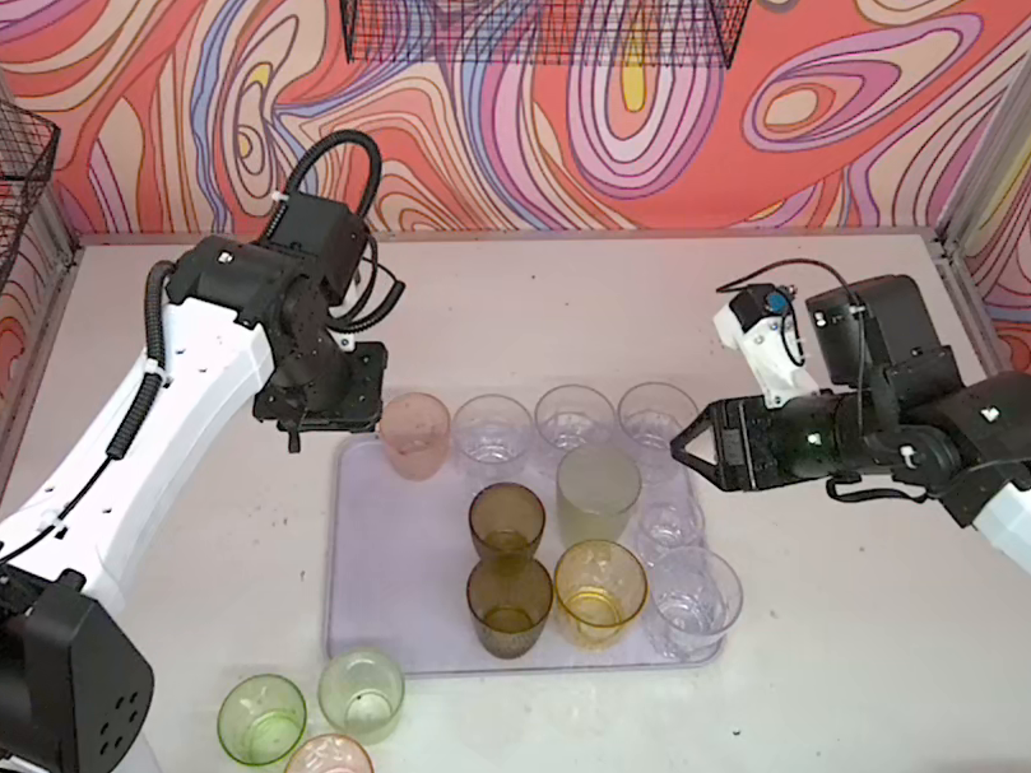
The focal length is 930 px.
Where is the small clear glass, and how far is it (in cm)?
(670, 522), 93.1 cm
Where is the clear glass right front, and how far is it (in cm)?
(696, 597), 91.5 cm
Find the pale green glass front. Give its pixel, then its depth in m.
(600, 484), 0.875 m
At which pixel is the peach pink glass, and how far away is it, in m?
(414, 428), 1.006 m
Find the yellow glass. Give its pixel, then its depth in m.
(600, 587), 0.906 m
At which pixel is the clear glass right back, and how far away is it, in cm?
(648, 414), 98.6 cm
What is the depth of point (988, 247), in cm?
120.5
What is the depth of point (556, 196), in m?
1.23
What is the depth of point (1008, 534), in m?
0.50
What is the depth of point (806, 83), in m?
1.10
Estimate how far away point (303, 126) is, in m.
1.14
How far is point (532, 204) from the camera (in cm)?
124.8
